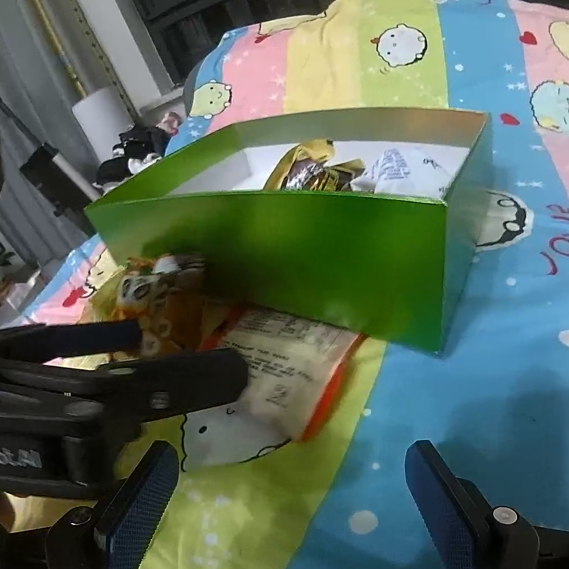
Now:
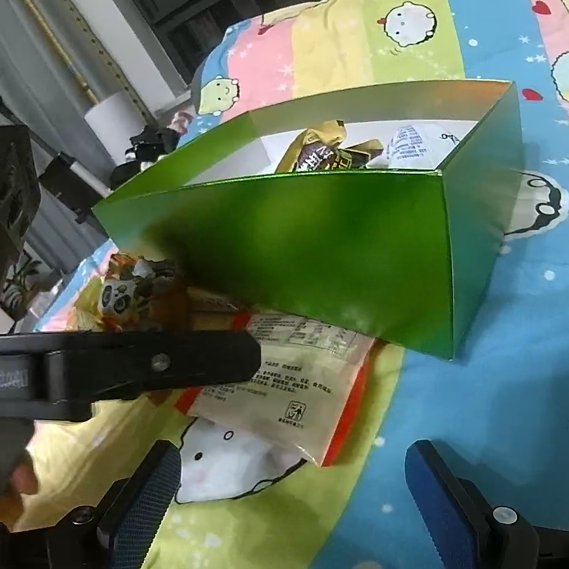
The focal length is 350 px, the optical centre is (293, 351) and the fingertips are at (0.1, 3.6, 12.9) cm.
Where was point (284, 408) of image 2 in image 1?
[271, 390]
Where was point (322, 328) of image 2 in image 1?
[310, 326]
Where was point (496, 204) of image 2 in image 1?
[471, 221]
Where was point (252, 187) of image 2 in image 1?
[244, 201]
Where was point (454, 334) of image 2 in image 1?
[441, 334]
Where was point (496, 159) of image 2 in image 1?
[473, 182]
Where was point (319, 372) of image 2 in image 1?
[303, 363]
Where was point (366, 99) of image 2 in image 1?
[354, 120]
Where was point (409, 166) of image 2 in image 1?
[395, 189]
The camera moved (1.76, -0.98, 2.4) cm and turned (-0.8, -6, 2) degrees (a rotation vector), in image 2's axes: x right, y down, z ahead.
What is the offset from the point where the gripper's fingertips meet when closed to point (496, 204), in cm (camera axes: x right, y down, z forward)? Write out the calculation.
Match in image 1: (471, 221)
Lens distortion: too large to triangulate
Depth by eye ~ 12.4 cm
Right of the camera ~ 8.8 cm
Down from the camera ~ -6.4 cm
From the fingertips = (right, down, depth) - fingertips = (8.8, -6.4, 12.4) - (0.1, 3.6, 12.9) = (8.7, -10.0, -0.5) cm
Is that point where the fingertips would close? no
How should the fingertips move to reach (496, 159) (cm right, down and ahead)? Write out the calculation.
Match in image 1: (473, 182)
Lens distortion: too large to triangulate
Depth by eye ~ 11.4 cm
Right of the camera ~ 8.7 cm
Down from the camera ~ -8.2 cm
From the fingertips = (right, down, depth) - fingertips = (8.7, -8.2, 11.4) - (0.1, 3.6, 12.9) = (8.6, -11.8, -1.5) cm
Is that point where the fingertips would close? no
